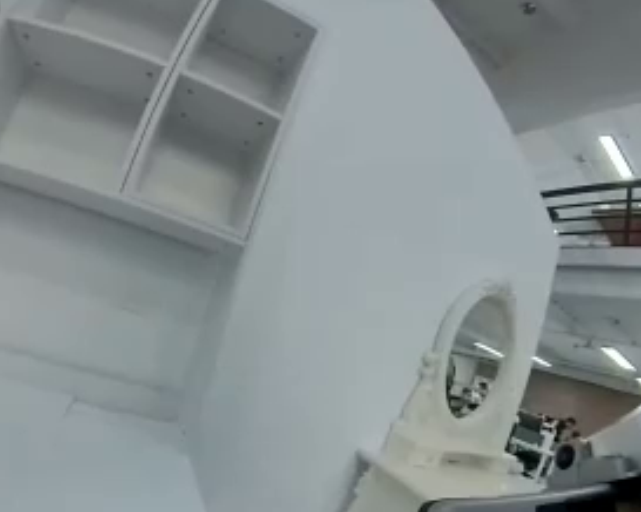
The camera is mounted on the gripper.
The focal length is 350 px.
In the real scene, the surface at <55, 484> and the surface at <102, 501> are separated by 8.6 centimetres, point to point.
From the lens, the surface at <55, 484> is about 39.9 centimetres away.
Looking through the camera, the surface at <219, 367> is about 95.5 centimetres away.
The distance from the surface at <219, 367> to the surface at <52, 489> is 58.7 centimetres.
The camera depth at the surface at <616, 341> is 438.3 centimetres.
The segment joining the surface at <616, 341> and the surface at <219, 78> has a length of 595.9 centimetres.
The depth of the surface at <219, 78> is 103.6 centimetres.
